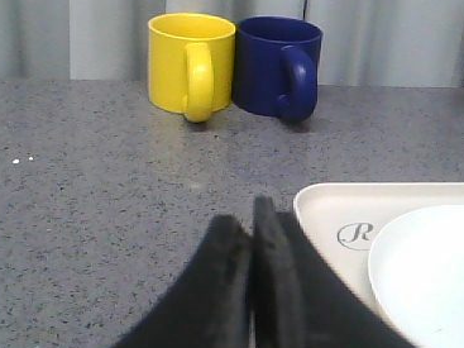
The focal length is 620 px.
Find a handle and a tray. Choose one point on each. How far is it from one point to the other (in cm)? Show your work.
Handle: at (295, 104), depth ≈ 58.2 cm
Tray: at (340, 217), depth ≈ 46.9 cm
Difference across the image ≈ 9.1 cm
Depth difference = 58.2 - 46.9 = 11.3 cm
Total distance = √(difference across the image² + depth difference²) = √(9.1² + 11.3²) = 14.5 cm
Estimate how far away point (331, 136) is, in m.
0.60
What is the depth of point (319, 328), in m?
0.08
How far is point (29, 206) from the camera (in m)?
0.46
